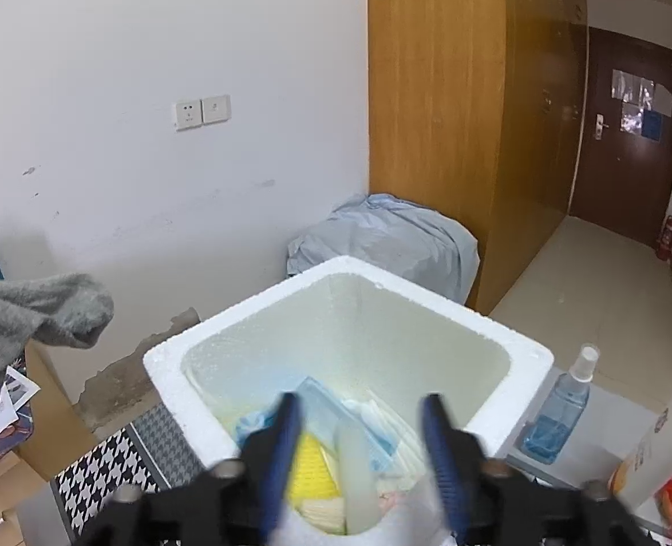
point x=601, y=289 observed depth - 183.1 cm
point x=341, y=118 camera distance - 131.6 cm
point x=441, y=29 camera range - 102.7 cm
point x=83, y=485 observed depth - 24.5 cm
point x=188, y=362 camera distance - 18.9 cm
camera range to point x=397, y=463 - 22.2 cm
